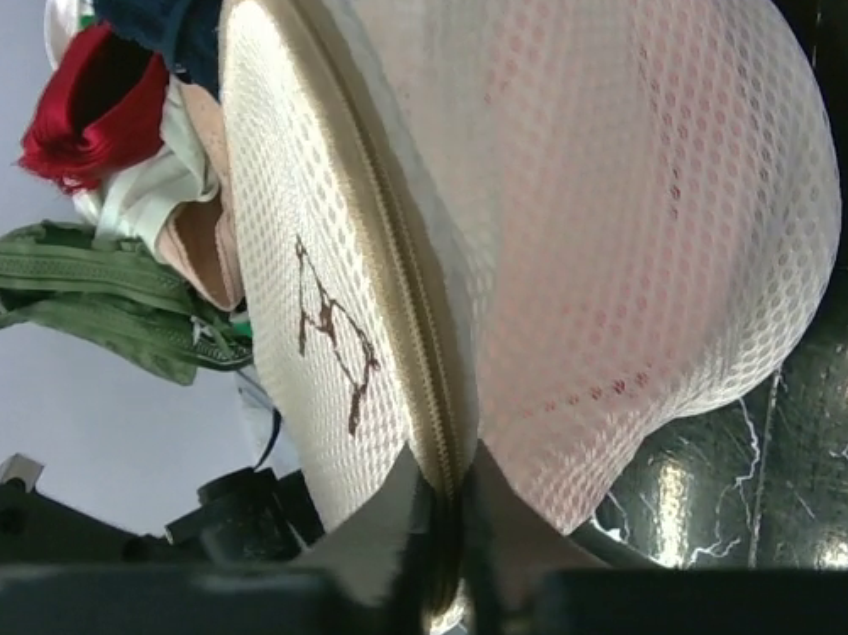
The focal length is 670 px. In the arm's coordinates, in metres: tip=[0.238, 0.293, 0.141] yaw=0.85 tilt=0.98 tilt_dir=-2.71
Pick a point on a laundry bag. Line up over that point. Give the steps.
Laundry bag: pixel (654, 154)
Where the gripper would land: (768, 305)
Offset right in the picture ≈ -0.002 m
Offset up in the picture ≈ 0.057 m
Picture right, in the arm's axes = (cos(yaw), sin(yaw)) = (cos(0.85), sin(0.85)) = (0.660, 0.751)
Picture up, in the arm's axes = (-sin(yaw), cos(yaw)) = (-0.751, 0.660)
Move = offset right * picture right + offset up * picture up = -0.002 * (0.660, 0.751) + 0.057 * (-0.751, 0.660) = (-0.044, 0.036) m
New position = tip + move = (0.238, 0.293) + (-0.044, 0.036) = (0.194, 0.329) m
Distance to move = sqrt((-0.044)^2 + 0.036^2) = 0.057 m
Lined up to begin with (within 0.02 m)? 0.057 >= 0.02, so no
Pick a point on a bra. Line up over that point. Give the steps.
Bra: pixel (569, 358)
Where the gripper would land: (768, 305)
Offset right in the picture ≈ 0.006 m, ignoring height (the point only appears left of the landing spot because of the viewpoint)
Offset up in the picture ≈ 0.017 m, ignoring height (the point only appears below the landing spot because of the viewpoint)
Picture right, in the arm's axes = (cos(yaw), sin(yaw)) = (cos(0.85), sin(0.85)) = (0.660, 0.751)
Picture up, in the arm's axes = (-sin(yaw), cos(yaw)) = (-0.751, 0.660)
Move = offset right * picture right + offset up * picture up = 0.006 * (0.660, 0.751) + 0.017 * (-0.751, 0.660) = (-0.009, 0.016) m
New position = tip + move = (0.238, 0.293) + (-0.009, 0.016) = (0.229, 0.309) m
Distance to move = sqrt((-0.009)^2 + 0.016^2) = 0.018 m
Lined up to begin with (within 0.02 m)? 0.018 < 0.02, so yes
